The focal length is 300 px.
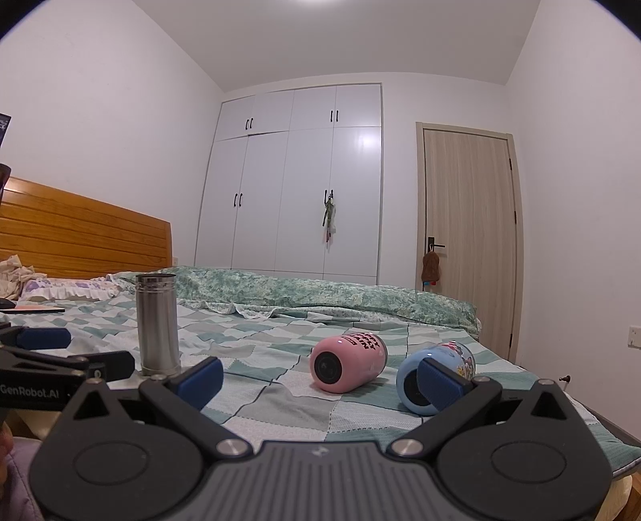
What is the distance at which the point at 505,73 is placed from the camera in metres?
1.916

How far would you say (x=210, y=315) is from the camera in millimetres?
1070

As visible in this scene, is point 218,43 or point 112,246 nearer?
point 112,246

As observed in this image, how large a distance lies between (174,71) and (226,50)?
57.0 centimetres

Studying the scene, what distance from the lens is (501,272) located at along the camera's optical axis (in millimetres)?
2116

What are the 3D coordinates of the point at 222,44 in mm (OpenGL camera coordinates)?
(-951, 2345, -2009)

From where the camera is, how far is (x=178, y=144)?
7.462ft

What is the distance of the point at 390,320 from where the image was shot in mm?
1099

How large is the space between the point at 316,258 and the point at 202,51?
2.416 meters

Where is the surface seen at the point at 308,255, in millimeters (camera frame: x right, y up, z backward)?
(-114, 288, -2479)

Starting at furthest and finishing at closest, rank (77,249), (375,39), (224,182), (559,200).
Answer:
(224,182)
(375,39)
(559,200)
(77,249)

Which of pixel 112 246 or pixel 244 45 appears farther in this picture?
pixel 244 45

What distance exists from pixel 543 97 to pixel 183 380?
8.633 feet

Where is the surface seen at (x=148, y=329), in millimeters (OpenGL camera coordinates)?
(-239, -55, -360)

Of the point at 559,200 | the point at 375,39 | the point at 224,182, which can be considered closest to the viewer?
the point at 559,200

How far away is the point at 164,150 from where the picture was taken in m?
2.108

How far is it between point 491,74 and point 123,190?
344.0 cm

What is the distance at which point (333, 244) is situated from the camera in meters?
2.434

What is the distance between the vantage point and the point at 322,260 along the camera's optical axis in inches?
96.47

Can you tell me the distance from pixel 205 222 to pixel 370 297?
2.175 m

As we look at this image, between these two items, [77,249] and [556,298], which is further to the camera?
[556,298]

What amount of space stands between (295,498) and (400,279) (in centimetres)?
235.1

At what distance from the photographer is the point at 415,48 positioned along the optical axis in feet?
6.431
